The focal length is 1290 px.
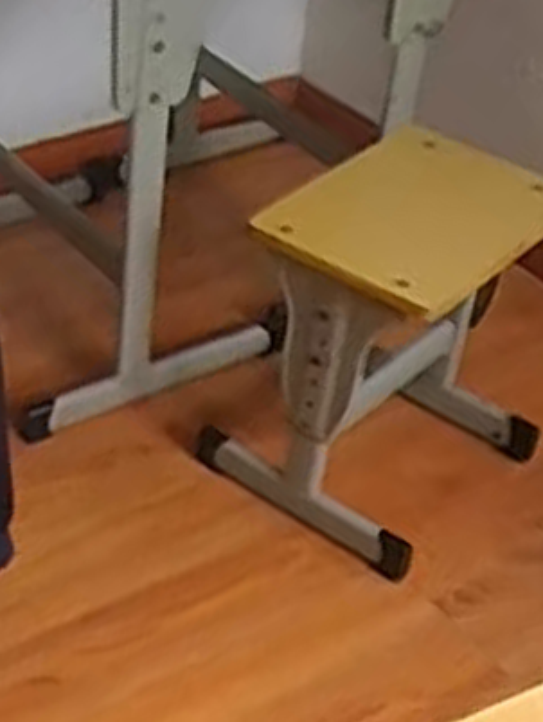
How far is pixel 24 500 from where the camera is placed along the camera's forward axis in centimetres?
151.6

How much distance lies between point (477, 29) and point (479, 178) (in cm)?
44.1

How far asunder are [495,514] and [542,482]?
73 mm

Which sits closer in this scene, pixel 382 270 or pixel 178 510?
pixel 382 270

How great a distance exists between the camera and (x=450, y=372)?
65.60 inches

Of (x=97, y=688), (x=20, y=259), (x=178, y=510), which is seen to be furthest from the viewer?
(x=20, y=259)

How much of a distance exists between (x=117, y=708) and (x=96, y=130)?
1057 millimetres

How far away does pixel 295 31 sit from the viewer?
2205 mm

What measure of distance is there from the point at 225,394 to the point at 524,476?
403 millimetres

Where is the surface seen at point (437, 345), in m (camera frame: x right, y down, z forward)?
(0.203, -0.018, 1.614)

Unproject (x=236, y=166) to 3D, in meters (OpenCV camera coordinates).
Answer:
(-0.059, -0.319, 2.136)

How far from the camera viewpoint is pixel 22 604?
1.386 m

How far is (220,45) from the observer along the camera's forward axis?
7.094ft

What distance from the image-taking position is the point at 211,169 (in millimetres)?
2110

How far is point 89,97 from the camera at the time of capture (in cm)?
206.1

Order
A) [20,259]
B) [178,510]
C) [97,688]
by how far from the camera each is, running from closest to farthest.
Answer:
[97,688]
[178,510]
[20,259]

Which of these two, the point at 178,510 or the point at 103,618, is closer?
the point at 103,618

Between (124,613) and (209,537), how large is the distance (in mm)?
162

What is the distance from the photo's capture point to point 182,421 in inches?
67.39

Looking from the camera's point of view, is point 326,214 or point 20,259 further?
point 20,259

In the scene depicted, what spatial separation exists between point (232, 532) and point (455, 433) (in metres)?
0.336

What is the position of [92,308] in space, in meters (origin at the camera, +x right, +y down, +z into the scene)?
(-0.267, -0.079, 1.916)

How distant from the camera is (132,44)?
4.458ft
